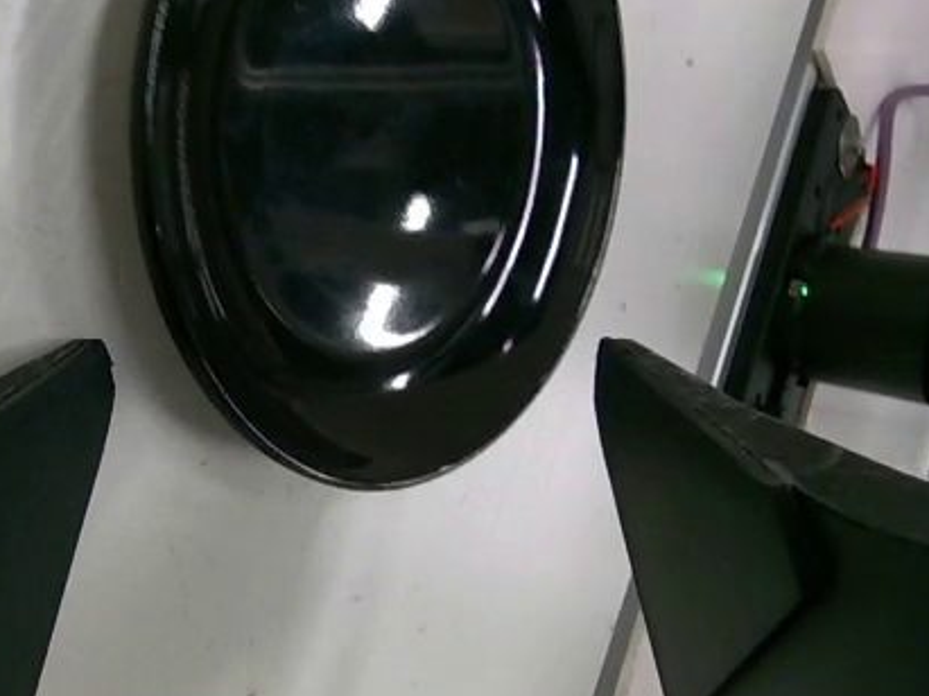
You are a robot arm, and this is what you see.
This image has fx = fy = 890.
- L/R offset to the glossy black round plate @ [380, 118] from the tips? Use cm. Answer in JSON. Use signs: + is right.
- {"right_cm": 0.6}
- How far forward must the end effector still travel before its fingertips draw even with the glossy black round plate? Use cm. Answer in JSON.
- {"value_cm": 5.2}
